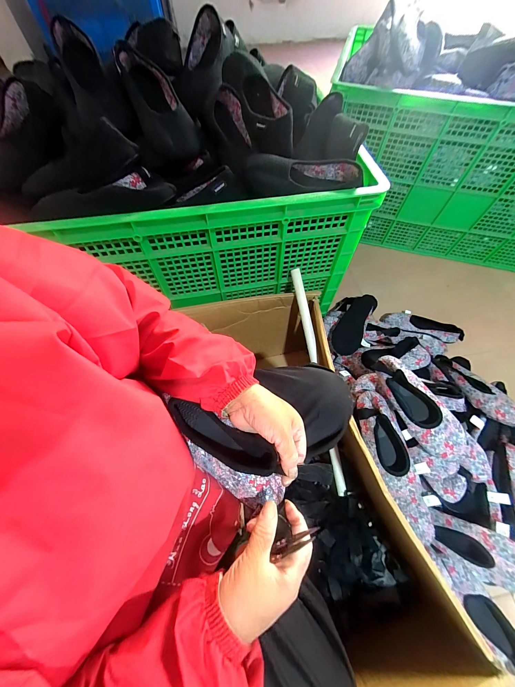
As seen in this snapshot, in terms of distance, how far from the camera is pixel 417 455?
0.597 m

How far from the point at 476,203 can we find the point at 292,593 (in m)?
1.292

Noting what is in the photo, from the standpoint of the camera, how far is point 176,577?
12.96 inches

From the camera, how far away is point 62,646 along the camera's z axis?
16.9 cm

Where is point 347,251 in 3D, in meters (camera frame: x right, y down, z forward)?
(0.231, -0.235, 0.650)

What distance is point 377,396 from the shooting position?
1.998 ft

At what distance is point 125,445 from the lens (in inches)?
7.75

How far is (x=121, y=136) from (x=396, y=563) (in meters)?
1.039

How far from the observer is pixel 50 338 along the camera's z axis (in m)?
0.160

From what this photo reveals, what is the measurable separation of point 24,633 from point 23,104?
2.953 feet

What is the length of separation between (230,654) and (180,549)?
14.9cm

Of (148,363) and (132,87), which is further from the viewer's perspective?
(132,87)

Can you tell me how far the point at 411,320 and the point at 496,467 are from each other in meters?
0.501

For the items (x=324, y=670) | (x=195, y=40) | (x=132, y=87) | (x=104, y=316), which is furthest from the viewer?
(x=195, y=40)

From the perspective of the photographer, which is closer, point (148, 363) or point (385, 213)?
point (148, 363)

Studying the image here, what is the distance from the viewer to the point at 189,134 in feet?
1.708

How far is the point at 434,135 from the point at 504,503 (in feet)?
3.458

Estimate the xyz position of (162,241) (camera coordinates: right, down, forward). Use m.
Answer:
(-0.199, -0.213, 0.530)

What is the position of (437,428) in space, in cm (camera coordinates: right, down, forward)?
(39.8, 18.7, 55.9)

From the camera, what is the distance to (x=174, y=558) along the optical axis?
13.21 inches

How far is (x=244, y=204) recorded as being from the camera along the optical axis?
0.483m

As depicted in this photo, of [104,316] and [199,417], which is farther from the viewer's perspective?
[199,417]

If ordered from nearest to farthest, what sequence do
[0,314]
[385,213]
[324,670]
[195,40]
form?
[0,314], [324,670], [195,40], [385,213]
